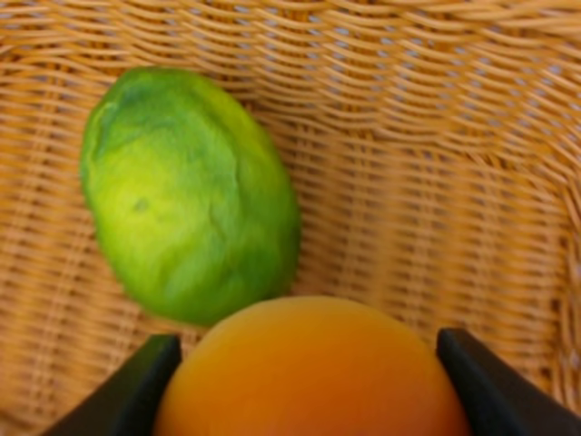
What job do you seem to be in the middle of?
Moving a rounded object into or out of a basket

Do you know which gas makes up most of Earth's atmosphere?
Nitrogen

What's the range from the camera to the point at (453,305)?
About 23 centimeters.

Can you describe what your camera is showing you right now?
I'm looking down into a woven, tan wicker basket with a green, fruit-like object lying in it. At the bottom of my view, a smooth, rounded orange object sits between the dark tips of my gripper. The picture is a bit blurry.

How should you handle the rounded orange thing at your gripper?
Hold it with a gentle but steady grip so it doesn't get squashed or slip out.

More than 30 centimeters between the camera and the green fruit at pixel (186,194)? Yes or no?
No.

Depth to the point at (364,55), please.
Roughly 21 centimeters.

